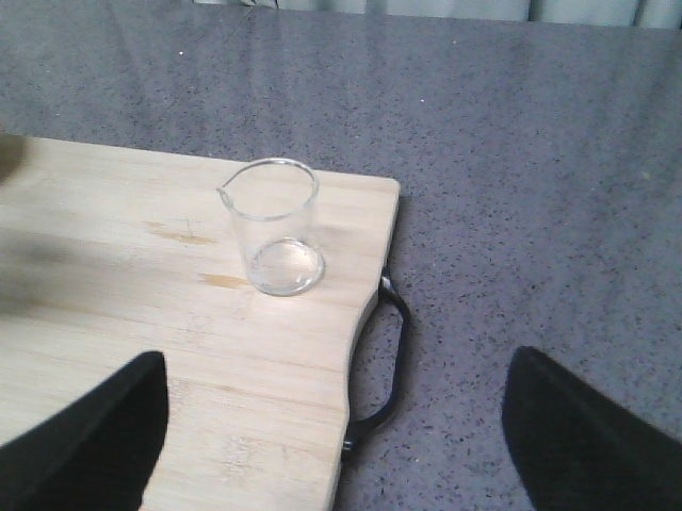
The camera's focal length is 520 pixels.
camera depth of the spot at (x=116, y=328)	0.277 meters
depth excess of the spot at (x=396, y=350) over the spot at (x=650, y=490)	0.215 meters
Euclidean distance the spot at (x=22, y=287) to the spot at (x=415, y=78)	0.373 meters
